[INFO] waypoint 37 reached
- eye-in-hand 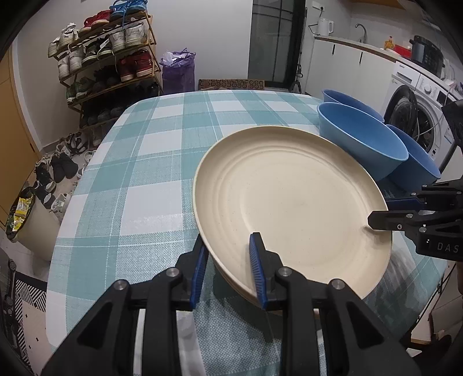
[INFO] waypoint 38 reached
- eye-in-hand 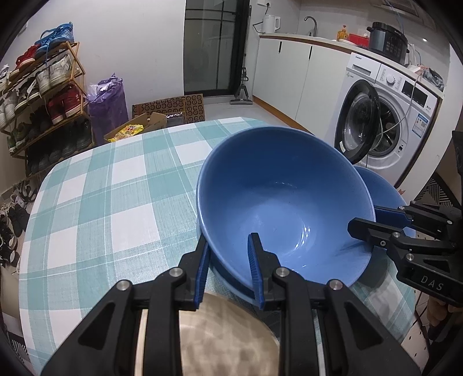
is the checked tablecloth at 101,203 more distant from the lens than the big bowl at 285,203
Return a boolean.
True
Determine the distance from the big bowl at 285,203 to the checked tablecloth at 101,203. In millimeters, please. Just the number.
307
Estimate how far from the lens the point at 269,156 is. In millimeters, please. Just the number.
194
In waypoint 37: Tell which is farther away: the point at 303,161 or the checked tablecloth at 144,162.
checked tablecloth at 144,162
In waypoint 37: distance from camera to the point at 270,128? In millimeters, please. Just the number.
194
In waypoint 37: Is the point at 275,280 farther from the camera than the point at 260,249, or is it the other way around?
point at 260,249
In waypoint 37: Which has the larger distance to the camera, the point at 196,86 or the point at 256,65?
point at 256,65
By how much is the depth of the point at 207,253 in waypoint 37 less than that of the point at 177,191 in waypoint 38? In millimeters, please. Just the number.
191
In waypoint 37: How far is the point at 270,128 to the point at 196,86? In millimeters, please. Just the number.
1173
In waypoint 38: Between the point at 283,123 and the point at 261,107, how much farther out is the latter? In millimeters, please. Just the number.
289
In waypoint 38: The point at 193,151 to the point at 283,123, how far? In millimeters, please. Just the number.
1457
